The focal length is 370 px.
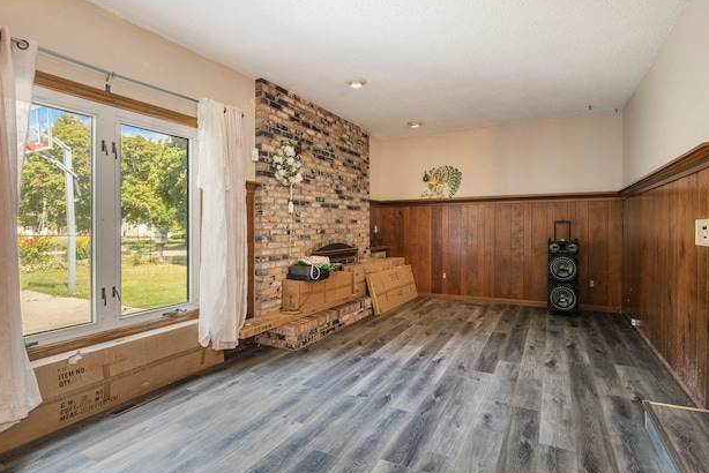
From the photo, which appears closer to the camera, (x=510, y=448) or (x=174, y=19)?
(x=510, y=448)

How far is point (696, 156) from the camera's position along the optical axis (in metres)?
2.40

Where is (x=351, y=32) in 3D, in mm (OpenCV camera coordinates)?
(-24, -1694, 3088)

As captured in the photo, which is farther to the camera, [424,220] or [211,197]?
[424,220]

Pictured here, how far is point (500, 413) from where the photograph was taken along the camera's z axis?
8.33 feet

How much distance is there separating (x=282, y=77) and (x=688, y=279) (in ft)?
13.3

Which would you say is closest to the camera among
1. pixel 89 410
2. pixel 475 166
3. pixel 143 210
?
pixel 89 410

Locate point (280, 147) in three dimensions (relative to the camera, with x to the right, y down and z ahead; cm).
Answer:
(-86, -104, 430)

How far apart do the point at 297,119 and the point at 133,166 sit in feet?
7.01

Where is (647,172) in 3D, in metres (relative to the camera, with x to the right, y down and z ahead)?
(3.12, -0.68, 3.97)

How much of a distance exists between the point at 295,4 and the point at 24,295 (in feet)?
8.81

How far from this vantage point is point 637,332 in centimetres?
432

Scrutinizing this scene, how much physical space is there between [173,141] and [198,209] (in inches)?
25.1

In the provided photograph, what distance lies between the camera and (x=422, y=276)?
22.4ft

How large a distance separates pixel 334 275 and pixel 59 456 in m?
3.11

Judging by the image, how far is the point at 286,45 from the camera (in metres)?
3.31

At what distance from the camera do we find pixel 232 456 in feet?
6.82

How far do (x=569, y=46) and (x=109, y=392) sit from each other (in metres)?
4.69

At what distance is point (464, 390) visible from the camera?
114 inches

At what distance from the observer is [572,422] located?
2.40m

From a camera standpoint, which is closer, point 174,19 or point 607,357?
point 174,19

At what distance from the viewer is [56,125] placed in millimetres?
2537

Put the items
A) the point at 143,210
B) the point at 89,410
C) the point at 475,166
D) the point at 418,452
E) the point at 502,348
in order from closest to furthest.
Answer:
the point at 418,452, the point at 89,410, the point at 143,210, the point at 502,348, the point at 475,166
